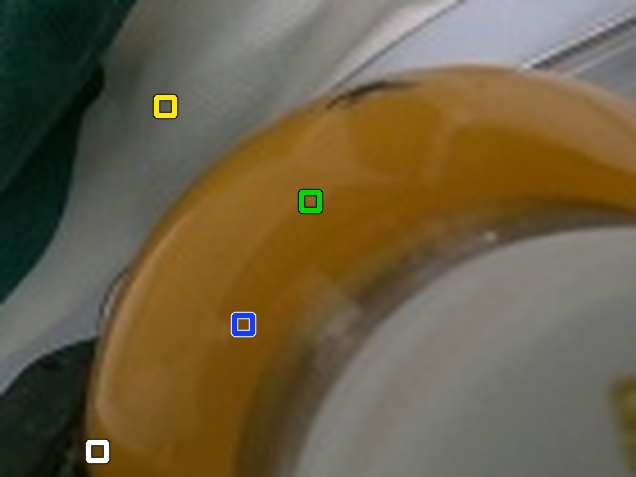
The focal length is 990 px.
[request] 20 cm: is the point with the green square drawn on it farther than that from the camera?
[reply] No.
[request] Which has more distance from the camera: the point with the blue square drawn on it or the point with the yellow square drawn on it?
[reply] The point with the yellow square drawn on it.
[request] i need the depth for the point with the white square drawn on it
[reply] Roughly 9 cm.
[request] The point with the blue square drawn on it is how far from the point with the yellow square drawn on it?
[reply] Roughly 8 cm.
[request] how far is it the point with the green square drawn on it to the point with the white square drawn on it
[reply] Roughly 3 cm.
